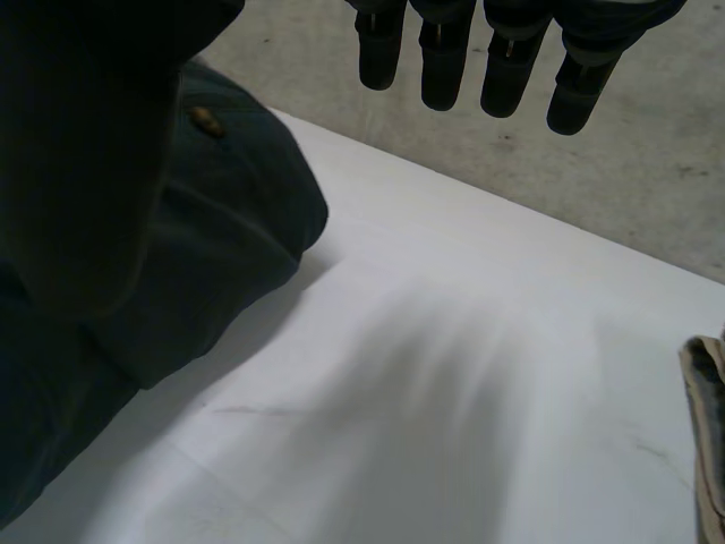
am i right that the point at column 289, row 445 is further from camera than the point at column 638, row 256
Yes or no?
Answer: no
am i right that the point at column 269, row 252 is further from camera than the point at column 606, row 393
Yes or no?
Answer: no
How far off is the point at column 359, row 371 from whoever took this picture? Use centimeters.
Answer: 34.3 cm
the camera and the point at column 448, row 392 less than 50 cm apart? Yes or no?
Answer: yes
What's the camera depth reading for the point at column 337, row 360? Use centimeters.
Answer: 34.6 cm
